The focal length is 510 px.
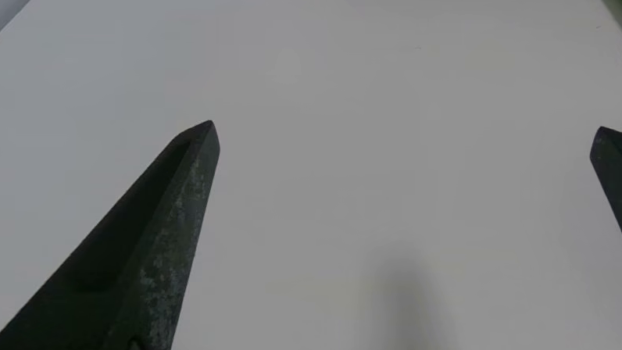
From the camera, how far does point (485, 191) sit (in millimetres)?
222

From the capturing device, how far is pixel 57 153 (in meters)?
0.267

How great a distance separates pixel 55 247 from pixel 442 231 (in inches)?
6.46

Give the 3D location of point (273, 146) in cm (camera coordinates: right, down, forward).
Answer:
(-1.8, -1.5, 25.5)

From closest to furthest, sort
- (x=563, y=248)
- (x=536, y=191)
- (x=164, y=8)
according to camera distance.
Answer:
1. (x=563, y=248)
2. (x=536, y=191)
3. (x=164, y=8)

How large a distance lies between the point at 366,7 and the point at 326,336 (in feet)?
0.779

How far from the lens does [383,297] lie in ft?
0.630

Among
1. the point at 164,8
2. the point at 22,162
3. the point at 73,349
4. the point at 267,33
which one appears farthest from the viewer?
the point at 164,8

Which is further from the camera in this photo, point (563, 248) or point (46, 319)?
point (563, 248)

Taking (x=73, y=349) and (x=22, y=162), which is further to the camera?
(x=22, y=162)

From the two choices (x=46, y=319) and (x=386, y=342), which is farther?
(x=386, y=342)

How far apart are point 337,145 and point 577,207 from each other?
11.5 centimetres

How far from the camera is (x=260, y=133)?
263 millimetres

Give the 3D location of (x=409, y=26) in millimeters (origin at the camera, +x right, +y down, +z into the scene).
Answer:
(65, -97, 321)

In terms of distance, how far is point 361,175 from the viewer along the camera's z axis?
0.775 ft

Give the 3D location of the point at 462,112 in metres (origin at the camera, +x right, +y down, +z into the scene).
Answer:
(0.081, -0.033, 0.259)

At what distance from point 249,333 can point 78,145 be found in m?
0.145

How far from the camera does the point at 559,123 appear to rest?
0.246 meters

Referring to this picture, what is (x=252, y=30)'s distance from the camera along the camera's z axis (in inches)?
13.11

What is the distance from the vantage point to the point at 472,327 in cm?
18.0

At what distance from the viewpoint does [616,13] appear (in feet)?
1.023

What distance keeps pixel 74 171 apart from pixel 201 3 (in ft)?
0.542

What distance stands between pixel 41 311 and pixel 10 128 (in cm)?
24.5
